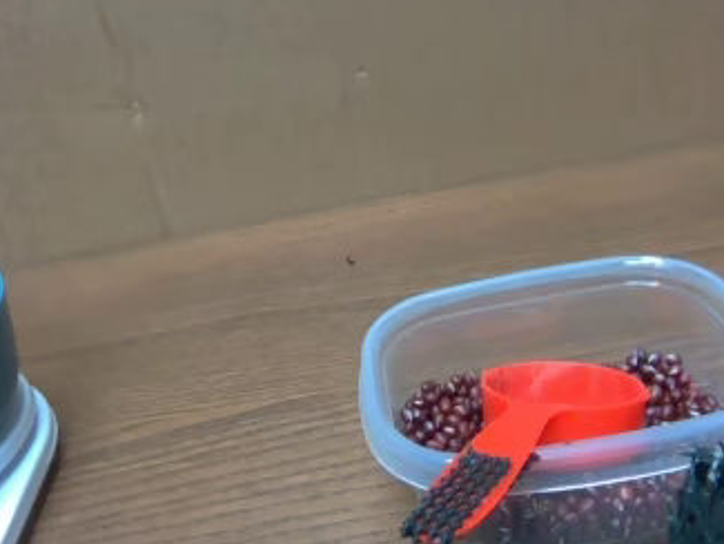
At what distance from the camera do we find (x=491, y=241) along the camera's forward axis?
1.747 ft

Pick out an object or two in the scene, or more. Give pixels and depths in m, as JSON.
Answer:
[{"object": "brown cardboard wall", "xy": [402, 12], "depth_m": 0.563}, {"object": "tub", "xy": [540, 518], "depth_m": 0.263}]

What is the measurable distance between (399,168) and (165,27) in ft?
0.739

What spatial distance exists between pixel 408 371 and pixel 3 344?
0.653 feet

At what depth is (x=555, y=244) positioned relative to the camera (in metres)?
0.513

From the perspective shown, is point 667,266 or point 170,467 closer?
point 667,266

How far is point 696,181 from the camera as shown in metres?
0.560

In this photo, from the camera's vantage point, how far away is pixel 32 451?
37.4cm

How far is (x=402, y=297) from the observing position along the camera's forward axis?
488 mm

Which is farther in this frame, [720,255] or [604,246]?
[604,246]

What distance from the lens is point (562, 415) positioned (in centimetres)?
26.8

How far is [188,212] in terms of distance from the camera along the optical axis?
63.6 centimetres

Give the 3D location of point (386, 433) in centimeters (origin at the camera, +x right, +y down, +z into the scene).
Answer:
(0.9, 5.8, 26.7)

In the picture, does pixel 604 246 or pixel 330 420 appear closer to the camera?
pixel 330 420

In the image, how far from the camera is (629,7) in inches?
22.39

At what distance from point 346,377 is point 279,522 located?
10.6 centimetres

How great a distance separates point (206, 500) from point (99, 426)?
10.4 cm

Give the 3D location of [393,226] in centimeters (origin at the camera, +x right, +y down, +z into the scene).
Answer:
(2.4, -3.7, 58.2)
